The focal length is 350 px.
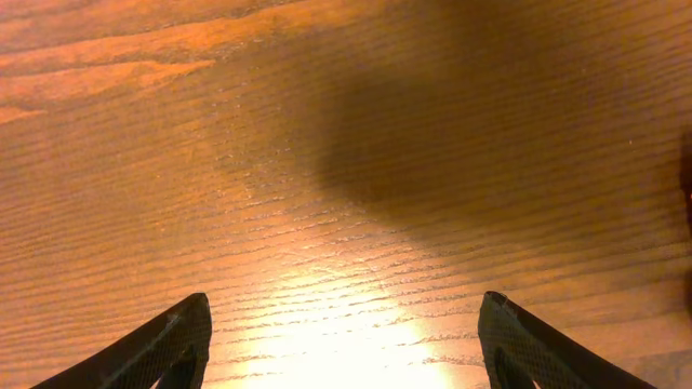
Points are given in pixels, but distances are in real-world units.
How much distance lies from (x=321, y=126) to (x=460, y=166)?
0.226 ft

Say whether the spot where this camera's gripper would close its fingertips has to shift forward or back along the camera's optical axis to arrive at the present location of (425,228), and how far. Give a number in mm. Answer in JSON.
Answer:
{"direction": "forward", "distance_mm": 71}

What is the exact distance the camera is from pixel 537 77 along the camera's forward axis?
0.161 metres

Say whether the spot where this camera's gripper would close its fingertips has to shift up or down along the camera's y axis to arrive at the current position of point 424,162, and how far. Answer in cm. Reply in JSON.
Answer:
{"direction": "up", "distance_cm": 4.9}

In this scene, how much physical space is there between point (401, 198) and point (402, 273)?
3.6cm

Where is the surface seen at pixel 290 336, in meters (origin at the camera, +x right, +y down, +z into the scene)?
(-0.026, 0.071, 0.172)

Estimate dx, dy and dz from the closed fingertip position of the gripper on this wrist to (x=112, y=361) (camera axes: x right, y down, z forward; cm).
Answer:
(-4.0, -0.6, -3.5)

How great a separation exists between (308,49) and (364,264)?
10.9cm

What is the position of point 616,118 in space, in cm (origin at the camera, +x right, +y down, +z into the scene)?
(12.4, -3.4, 15.7)

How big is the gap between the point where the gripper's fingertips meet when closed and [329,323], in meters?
0.081

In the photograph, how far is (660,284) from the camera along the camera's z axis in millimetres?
153

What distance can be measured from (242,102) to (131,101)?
61 millimetres

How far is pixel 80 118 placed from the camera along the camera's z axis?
0.186m

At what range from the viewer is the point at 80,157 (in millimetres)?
186

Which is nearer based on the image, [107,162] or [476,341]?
[476,341]

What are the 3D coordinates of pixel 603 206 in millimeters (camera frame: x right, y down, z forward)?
(118, 6, 157)

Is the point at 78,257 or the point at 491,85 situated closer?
the point at 491,85

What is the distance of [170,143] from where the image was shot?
181mm

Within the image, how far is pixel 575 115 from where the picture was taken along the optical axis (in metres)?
0.159

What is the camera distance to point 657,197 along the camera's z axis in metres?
0.154

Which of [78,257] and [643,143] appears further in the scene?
[78,257]

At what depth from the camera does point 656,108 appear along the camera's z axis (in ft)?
0.508

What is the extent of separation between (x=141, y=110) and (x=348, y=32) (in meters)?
0.115

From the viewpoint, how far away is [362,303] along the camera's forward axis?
0.169 m

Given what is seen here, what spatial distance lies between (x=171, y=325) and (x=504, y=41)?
0.571 feet
